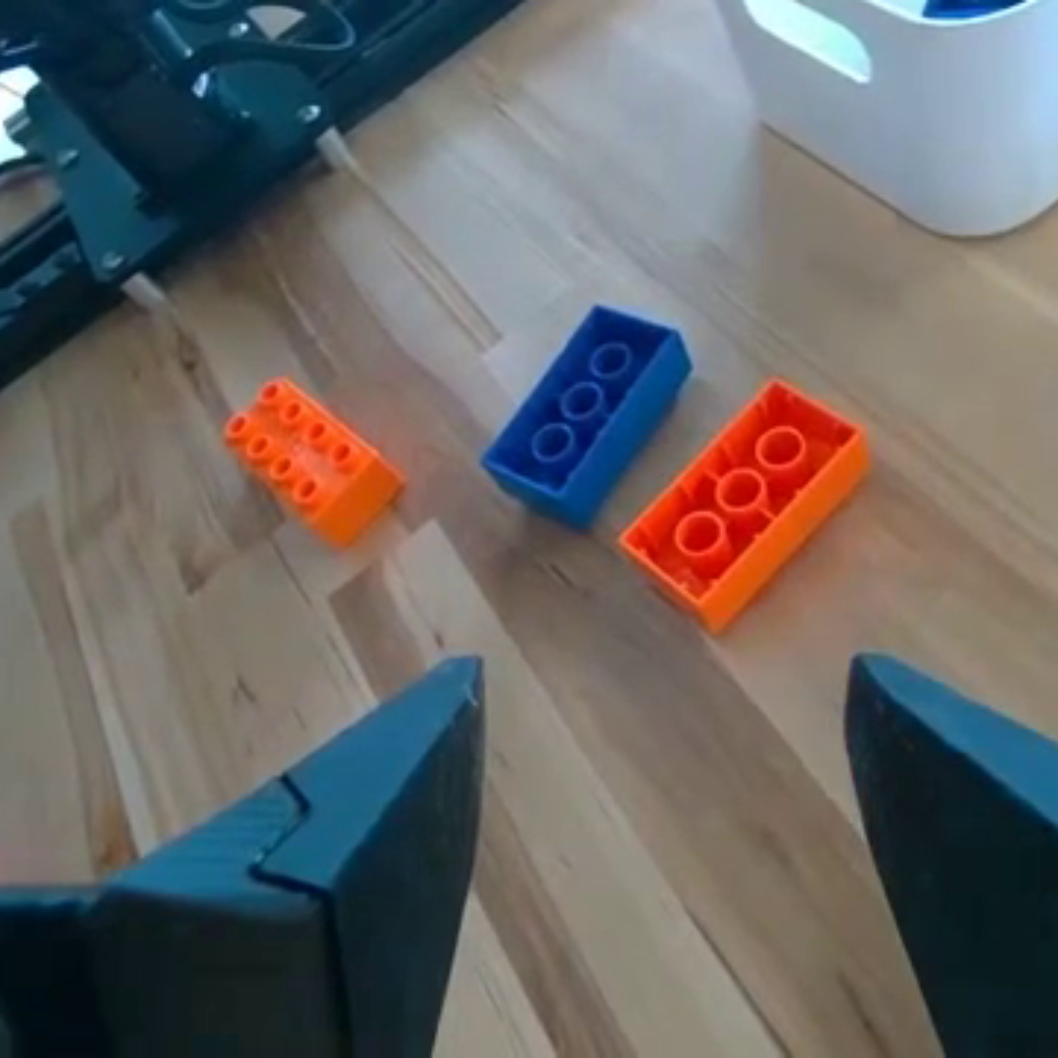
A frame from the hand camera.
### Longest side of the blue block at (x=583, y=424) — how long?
At full length, the blue block at (x=583, y=424) measures close to 69 mm.

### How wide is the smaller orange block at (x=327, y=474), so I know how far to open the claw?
The breadth of the smaller orange block at (x=327, y=474) is about 30 mm.

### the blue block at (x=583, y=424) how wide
For the blue block at (x=583, y=424), the width is 37 mm.

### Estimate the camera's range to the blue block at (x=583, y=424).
Along the camera's viewing axis, the blue block at (x=583, y=424) is 286 mm out.

